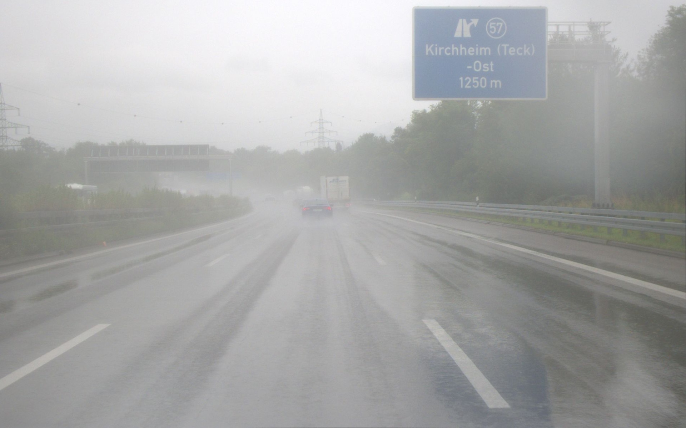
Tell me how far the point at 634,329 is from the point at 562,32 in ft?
40.1

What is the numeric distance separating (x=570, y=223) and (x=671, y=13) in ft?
30.1

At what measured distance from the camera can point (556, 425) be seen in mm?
49704

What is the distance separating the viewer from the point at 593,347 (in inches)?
1961

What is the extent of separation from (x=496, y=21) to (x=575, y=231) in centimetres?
1160

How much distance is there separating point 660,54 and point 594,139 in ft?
13.9

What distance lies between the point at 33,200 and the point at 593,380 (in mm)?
25008

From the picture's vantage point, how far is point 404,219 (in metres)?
50.0

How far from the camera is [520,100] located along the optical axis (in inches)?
1958

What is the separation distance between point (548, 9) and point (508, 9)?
5.36ft

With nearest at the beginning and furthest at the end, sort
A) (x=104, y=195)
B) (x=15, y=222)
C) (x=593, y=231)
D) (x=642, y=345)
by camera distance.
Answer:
(x=15, y=222), (x=593, y=231), (x=104, y=195), (x=642, y=345)

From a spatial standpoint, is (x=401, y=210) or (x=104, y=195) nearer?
(x=104, y=195)

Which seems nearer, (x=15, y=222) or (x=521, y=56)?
(x=15, y=222)

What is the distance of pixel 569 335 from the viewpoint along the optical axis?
4994 cm

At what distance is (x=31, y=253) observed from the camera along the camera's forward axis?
29.9 metres

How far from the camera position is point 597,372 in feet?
162

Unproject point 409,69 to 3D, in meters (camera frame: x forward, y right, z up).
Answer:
(49.77, 2.79, 5.69)

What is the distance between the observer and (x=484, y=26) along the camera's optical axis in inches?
1951

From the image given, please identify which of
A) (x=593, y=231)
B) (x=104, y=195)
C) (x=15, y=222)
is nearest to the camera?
(x=15, y=222)

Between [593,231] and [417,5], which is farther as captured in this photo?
[417,5]

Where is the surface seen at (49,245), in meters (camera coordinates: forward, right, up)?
(32.06, -7.62, -0.93)

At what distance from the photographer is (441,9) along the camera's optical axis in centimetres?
4955

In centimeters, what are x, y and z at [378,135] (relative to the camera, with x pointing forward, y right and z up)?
(5005, 154, 301)
